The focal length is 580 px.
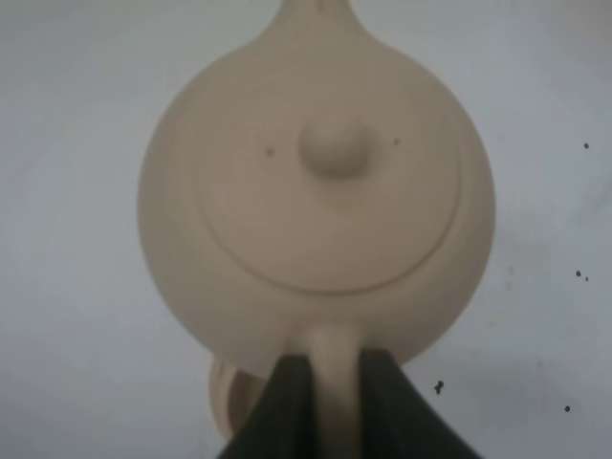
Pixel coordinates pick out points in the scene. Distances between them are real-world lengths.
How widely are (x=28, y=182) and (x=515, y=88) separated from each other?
25.1 centimetres

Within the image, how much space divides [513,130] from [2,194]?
0.255 meters

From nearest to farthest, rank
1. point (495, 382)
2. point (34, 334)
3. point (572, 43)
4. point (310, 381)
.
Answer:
point (310, 381) → point (34, 334) → point (495, 382) → point (572, 43)

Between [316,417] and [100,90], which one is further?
[100,90]

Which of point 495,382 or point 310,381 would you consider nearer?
point 310,381

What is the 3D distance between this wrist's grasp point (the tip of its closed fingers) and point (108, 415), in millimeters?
175

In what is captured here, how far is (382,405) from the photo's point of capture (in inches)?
3.66

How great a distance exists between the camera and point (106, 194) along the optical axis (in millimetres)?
275

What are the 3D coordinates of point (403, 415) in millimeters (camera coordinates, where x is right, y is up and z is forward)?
(14, -28, 89)

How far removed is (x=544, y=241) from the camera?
1.001 ft

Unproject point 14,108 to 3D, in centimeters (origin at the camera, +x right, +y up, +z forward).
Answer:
(-13.7, 5.7, 27.5)

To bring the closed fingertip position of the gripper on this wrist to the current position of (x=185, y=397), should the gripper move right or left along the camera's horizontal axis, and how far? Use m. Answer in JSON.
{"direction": "left", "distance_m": 0.058}

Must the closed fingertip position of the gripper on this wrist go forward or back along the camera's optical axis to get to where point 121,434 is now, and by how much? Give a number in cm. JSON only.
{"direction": "forward", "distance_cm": 14.0}

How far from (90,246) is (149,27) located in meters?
0.112

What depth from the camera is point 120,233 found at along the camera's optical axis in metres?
0.273

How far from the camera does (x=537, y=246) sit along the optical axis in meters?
0.304

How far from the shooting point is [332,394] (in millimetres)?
108

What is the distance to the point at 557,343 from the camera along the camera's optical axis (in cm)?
29.8

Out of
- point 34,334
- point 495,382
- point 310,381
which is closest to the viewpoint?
point 310,381

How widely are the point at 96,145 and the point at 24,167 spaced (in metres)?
0.033

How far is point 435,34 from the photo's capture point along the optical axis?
314 mm

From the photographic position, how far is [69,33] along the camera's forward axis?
0.930 ft

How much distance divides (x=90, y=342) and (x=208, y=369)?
0.054 metres

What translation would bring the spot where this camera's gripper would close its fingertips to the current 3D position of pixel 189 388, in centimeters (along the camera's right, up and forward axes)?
(-5.6, -4.2, 14.7)

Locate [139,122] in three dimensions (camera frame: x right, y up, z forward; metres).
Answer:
(-0.082, 0.052, 0.283)

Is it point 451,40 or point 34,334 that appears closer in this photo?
point 34,334

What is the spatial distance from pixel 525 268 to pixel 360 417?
21.8 centimetres
